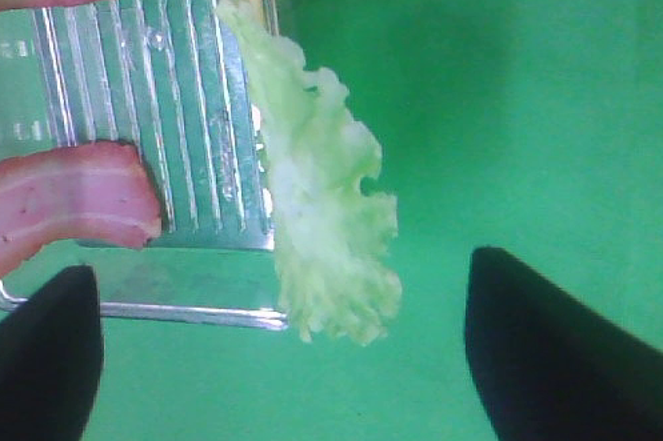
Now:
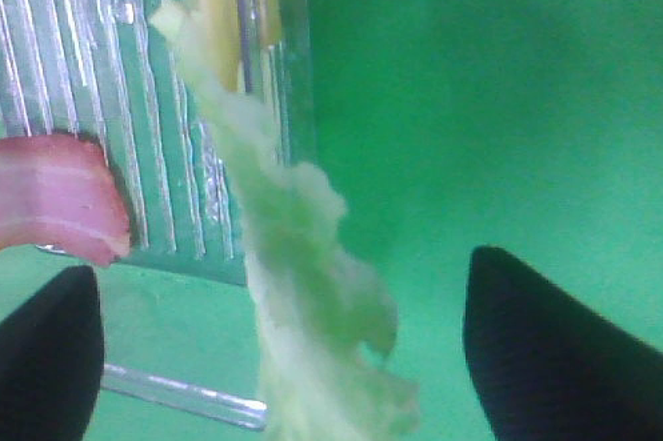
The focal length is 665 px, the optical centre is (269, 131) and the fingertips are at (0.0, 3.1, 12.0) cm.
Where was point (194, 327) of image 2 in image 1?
[220, 277]
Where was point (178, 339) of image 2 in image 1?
[208, 288]
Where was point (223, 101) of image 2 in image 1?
[272, 40]
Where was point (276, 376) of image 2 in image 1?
[298, 263]
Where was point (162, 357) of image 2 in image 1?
[199, 297]
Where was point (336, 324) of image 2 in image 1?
[344, 174]
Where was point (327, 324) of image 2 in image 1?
[338, 179]
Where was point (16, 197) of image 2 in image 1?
[66, 197]
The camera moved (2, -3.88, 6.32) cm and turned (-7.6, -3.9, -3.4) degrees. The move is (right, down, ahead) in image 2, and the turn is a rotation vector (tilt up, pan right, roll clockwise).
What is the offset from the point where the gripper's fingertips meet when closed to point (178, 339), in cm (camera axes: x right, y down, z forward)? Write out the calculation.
Same point in image 1: (208, 288)
Lens distortion: small
Without the rotation = (208, 288) rotated by (7.6, 3.9, 3.4) degrees = (248, 194)
Disparity in y = 194 - 339 = -145 px
Pixels from centre = 194 - 131 = 63 px
Depth = (focal length * move down - pixels from centre * move ahead) / disparity = (665 * (-3.88) - 63 * 6.32) / (-145) = (-2580.2 - 398.16) / (-145) = -2978.36 / (-145) = 20.5 cm
Right of the camera = (x - centre x) * depth / focal length = (178 - 269) * 20.5 / 665 = -2.8 cm
Down from the camera = (y - centre y) * depth / focal length = (339 - 131) * 20.5 / 665 = 6.4 cm
Offset = (right, down, depth) - fingertips = (-2.8, 6.4, 20.5) - (0.0, 3.1, 12.0) = (-2.8, 3.3, 8.5) cm
Is that point where the fingertips would close? no
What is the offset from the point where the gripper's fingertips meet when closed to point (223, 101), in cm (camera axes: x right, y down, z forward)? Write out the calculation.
Same point in image 1: (272, 40)
Lens distortion: small
Without the rotation = (272, 40) rotated by (7.6, 3.9, 3.4) degrees = (326, -51)
Disparity in y = -51 - 101 = -152 px
Pixels from centre = -51 - 131 = -182 px
Depth = (focal length * move down - pixels from centre * move ahead) / disparity = (665 * (-3.88) - (-182) * 6.32) / (-152) = (-2580.2 - (-1150.24)) / (-152) = -1429.96 / (-152) = 9.4 cm
Right of the camera = (x - centre x) * depth / focal length = (223 - 269) * 9.4 / 665 = -0.7 cm
Down from the camera = (y - centre y) * depth / focal length = (101 - 131) * 9.4 / 665 = -0.4 cm
Offset = (right, down, depth) - fingertips = (-0.7, -0.4, 9.4) - (0.0, 3.1, 12.0) = (-0.7, -3.5, -2.6) cm
Is that point where the fingertips would close? no
